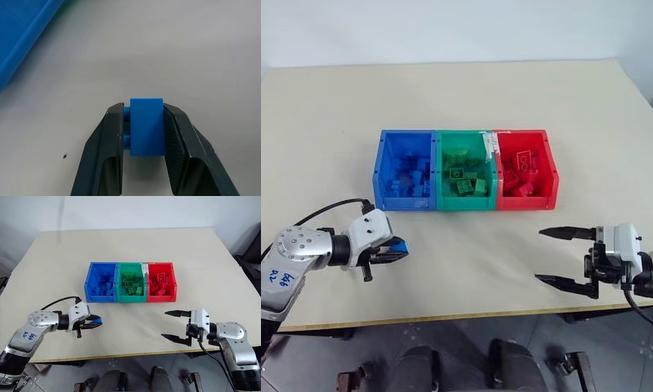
[INFO] pixel (70, 118) to the blue brick located at (147, 126) dist: 6.2 centimetres
[INFO] extra depth of pixel (10, 65) over pixel (108, 136): 3.6 centimetres
[INFO] the blue brick located at (147, 126) depth: 8.3 centimetres
